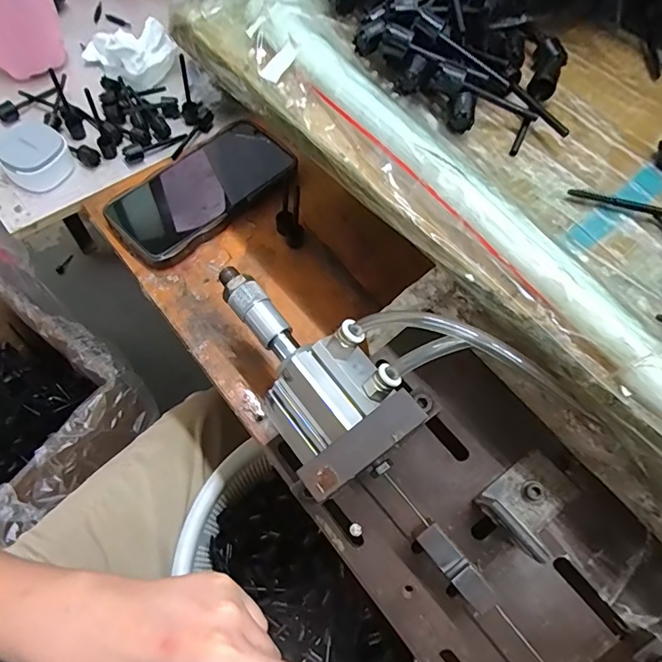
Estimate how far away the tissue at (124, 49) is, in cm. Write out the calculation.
Edge pixels: (93, 34), (164, 79)
Real size ≈ 8.3 cm
Size in the image = sqrt((164 - 93)^2 + (79 - 34)^2) = 84 px
Focal length ≈ 460 px
Distance from the camera = focal length * real size / size in the image = 460 * 8.3 / 84 = 45.5 cm
